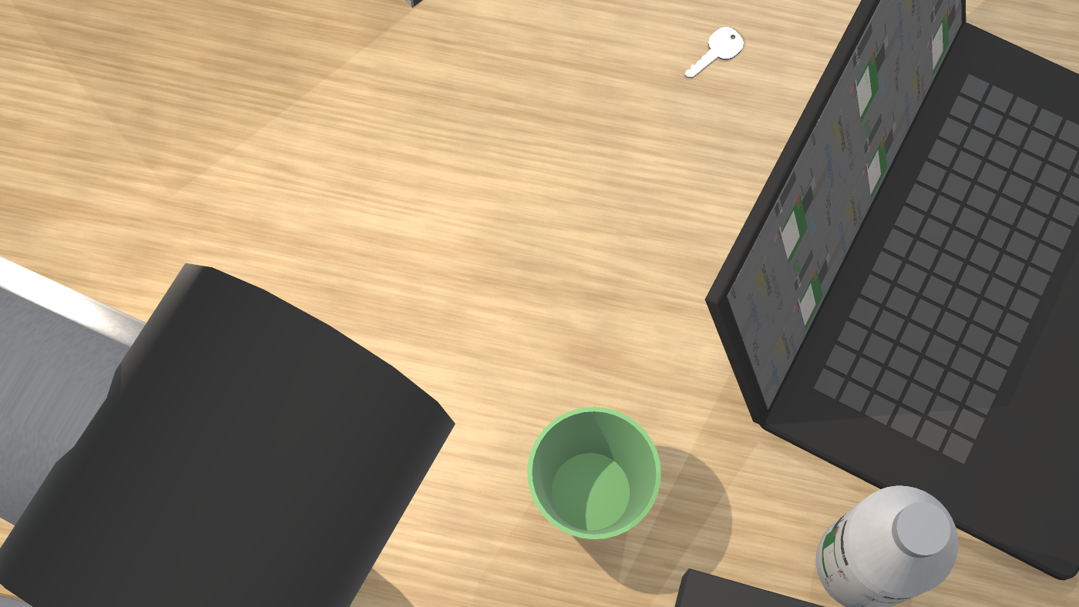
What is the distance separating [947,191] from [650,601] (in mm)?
355

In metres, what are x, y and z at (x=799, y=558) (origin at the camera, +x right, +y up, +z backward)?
(0.173, -0.170, -1.014)

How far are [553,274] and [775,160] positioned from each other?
181 mm

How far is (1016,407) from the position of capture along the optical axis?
103.0cm

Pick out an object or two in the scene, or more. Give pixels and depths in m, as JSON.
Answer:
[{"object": "cup", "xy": [593, 473], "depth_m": 1.026}, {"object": "key", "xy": [718, 49], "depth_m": 1.114}]

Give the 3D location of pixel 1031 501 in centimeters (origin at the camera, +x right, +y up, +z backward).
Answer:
(32.7, -13.2, -101.2)

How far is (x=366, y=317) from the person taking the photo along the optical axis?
1.062 m

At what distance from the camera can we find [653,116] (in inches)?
43.43

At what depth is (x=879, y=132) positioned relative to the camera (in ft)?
3.319

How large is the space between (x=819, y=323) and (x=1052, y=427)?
6.68 inches

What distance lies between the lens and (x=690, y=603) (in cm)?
95.6

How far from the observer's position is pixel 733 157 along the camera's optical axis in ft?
3.589

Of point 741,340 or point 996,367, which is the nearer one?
point 741,340

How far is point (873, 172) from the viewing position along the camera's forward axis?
1.035 metres

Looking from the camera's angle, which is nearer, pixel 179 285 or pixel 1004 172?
pixel 179 285

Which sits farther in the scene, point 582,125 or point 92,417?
point 582,125

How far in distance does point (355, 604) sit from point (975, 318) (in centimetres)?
46.3

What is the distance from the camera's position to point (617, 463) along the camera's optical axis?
1027 mm
